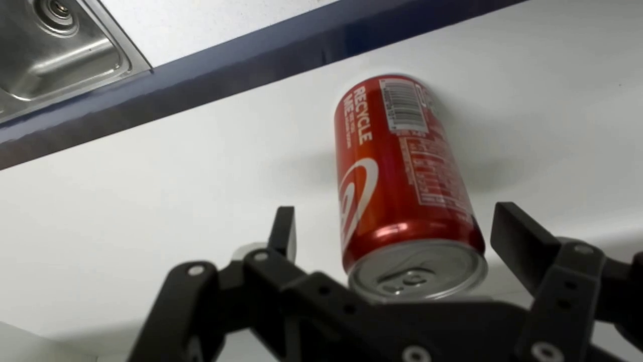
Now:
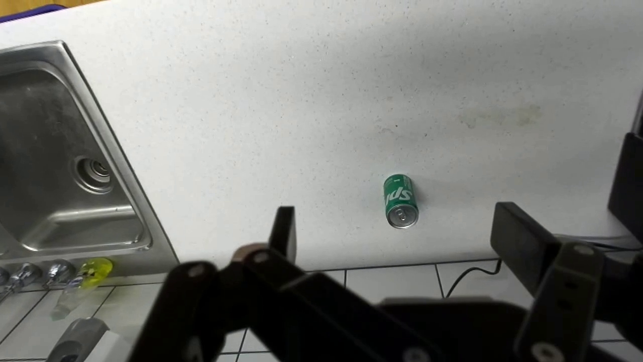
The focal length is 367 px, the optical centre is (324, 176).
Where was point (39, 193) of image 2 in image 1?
[10, 46]
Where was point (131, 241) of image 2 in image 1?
[113, 69]
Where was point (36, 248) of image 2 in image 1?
[28, 98]
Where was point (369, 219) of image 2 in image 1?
out of view
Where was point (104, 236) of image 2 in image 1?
[86, 73]
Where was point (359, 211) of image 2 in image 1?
out of view
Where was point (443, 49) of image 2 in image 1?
out of view
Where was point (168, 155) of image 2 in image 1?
out of view
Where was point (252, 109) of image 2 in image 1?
out of view
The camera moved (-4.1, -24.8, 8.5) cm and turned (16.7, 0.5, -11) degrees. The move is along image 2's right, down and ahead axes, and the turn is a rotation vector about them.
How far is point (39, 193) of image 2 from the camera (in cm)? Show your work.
In image 1: (10, 46)
Lens distortion: small
With the camera's turn undone = (10, 46) rotated by (-16.7, -0.5, 11) degrees = (48, 104)
Parallax in y = 104 - 193 = -89 px
Pixels from centre = 104 - 176 = -72 px
Depth = (focal length × move down - pixels from centre × move ahead) / parallax = (367 × (-24.8) - (-72) × 8.5) / (-89) = (-9101.6 - (-612)) / (-89) = -8489.6 / (-89) = 95.4 cm
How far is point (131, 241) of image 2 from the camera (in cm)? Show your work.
In image 1: (113, 69)
Lens distortion: small
With the camera's turn undone = (113, 69) rotated by (-16.7, -0.5, 11) degrees = (134, 142)
Parallax in y = 142 - 241 = -99 px
Pixels from centre = 142 - 176 = -34 px
Depth = (focal length × move down - pixels from centre × move ahead) / parallax = (367 × (-24.8) - (-34) × 8.5) / (-99) = (-9101.6 - (-289)) / (-99) = -8812.6 / (-99) = 89.0 cm
